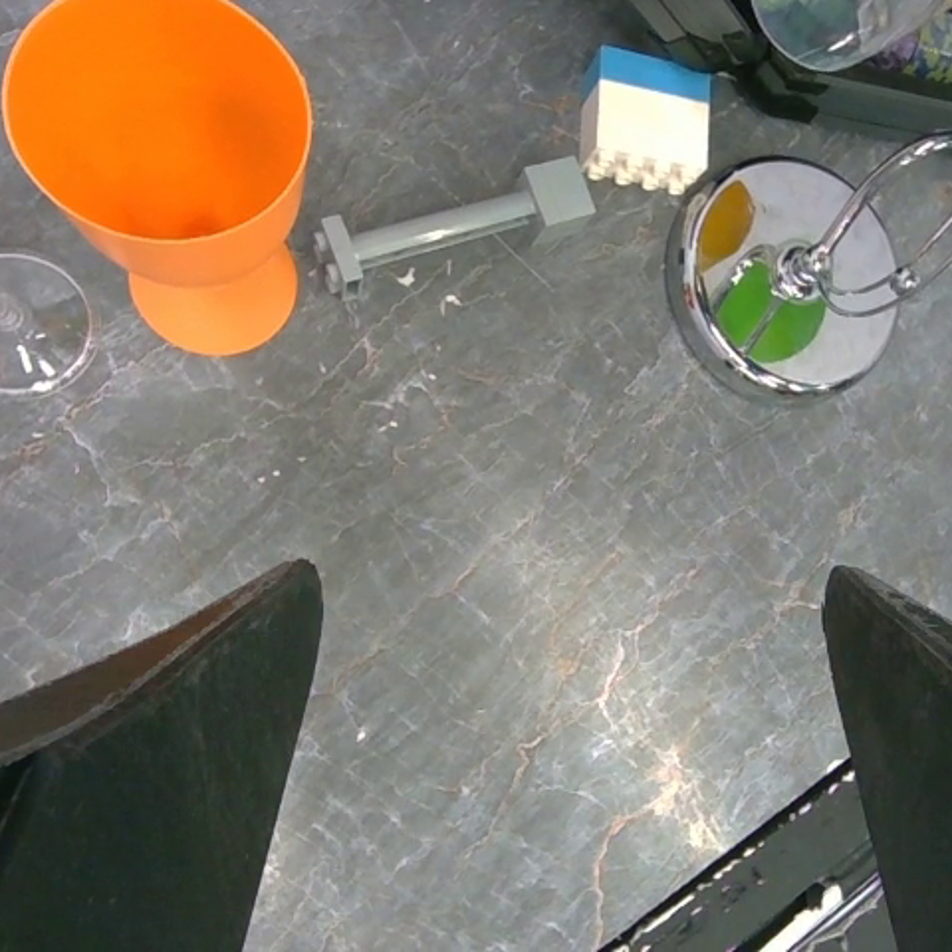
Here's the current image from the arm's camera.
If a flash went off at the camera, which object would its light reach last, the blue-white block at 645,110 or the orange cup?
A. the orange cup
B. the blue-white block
B.
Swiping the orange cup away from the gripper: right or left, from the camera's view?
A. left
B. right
A.
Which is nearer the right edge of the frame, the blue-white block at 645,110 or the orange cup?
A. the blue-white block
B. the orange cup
A.
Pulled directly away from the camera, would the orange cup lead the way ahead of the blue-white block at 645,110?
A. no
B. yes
A.
